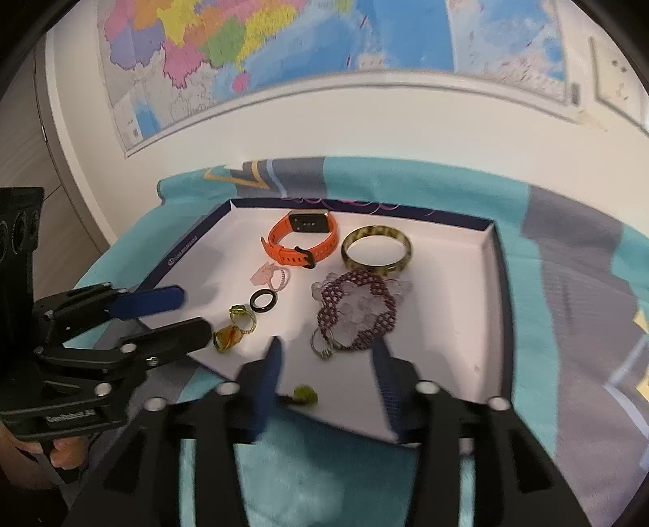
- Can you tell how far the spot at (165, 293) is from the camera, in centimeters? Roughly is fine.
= 15
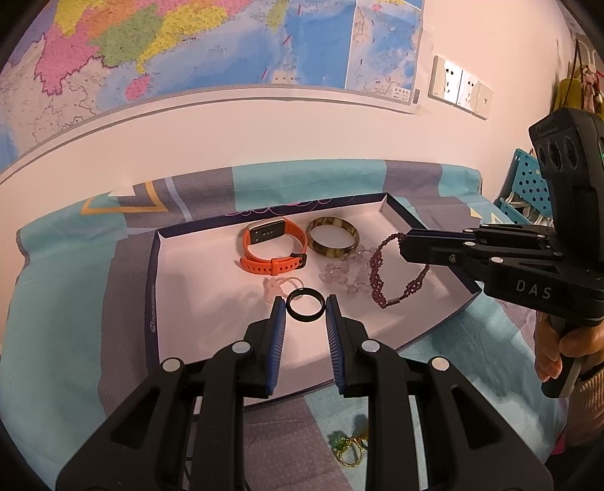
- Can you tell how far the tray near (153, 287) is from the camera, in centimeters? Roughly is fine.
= 17
